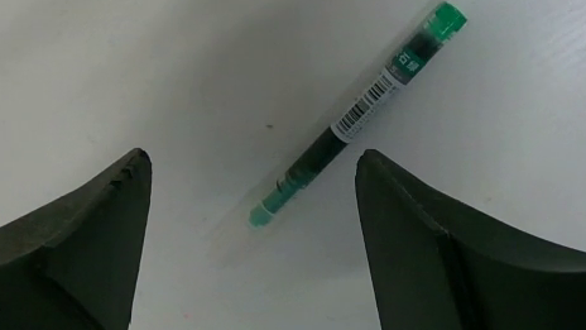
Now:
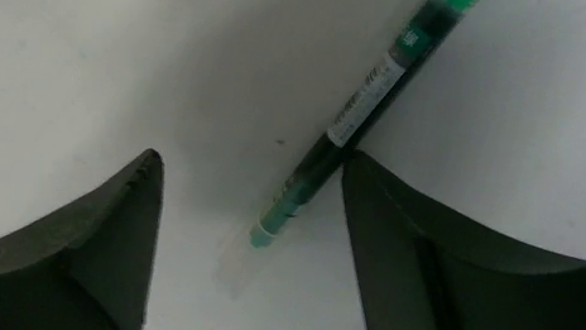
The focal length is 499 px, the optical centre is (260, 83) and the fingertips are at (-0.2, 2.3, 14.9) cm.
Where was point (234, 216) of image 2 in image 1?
[229, 196]
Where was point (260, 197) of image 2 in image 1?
[258, 180]
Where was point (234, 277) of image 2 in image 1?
[226, 253]
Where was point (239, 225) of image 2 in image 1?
[232, 203]
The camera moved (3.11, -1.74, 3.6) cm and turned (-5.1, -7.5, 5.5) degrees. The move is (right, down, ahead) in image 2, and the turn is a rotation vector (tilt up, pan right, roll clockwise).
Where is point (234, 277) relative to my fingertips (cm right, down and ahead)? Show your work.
In image 1: (226, 253)
Lens distortion: small
With the camera's turn undone = (226, 253) rotated by (5.1, 7.5, -5.5) degrees = (305, 204)
Shift in y = 204 - 277 = -73 px
Pixels from centre = 204 - 83 = 121 px
Depth = (focal length × move down - pixels from centre × move ahead) / shift = (499 × (-1.74) - 121 × 3.6) / (-73) = (-868.26 - 435.6) / (-73) = -1303.86 / (-73) = 17.9 cm
Right of the camera = (x - centre x) × depth / focal length = (234 - 260) × 17.9 / 499 = -0.9 cm
Down from the camera = (y - centre y) × depth / focal length = (277 - 83) × 17.9 / 499 = 7.0 cm
Offset = (right, down, depth) - fingertips = (-0.9, 7.0, 17.9) - (-0.2, 2.3, 14.9) = (-0.7, 4.7, 3.0) cm
Is that point where the fingertips would close? no
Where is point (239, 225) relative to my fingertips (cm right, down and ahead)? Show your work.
In image 1: (232, 203)
Lens distortion: small
With the camera's turn undone = (232, 203) rotated by (5.1, 7.5, -5.5) degrees = (307, 156)
Shift in y = 156 - 225 = -69 px
Pixels from centre = 156 - 83 = 73 px
Depth = (focal length × move down - pixels from centre × move ahead) / shift = (499 × (-1.74) - 73 × 3.6) / (-69) = (-868.26 - 262.8) / (-69) = -1131.06 / (-69) = 16.4 cm
Right of the camera = (x - centre x) × depth / focal length = (239 - 260) × 16.4 / 499 = -0.7 cm
Down from the camera = (y - centre y) × depth / focal length = (225 - 83) × 16.4 / 499 = 4.7 cm
Offset = (right, down, depth) - fingertips = (-0.7, 4.7, 16.4) - (-0.2, 2.3, 14.9) = (-0.5, 2.4, 1.5) cm
Is that point where the fingertips would close? no
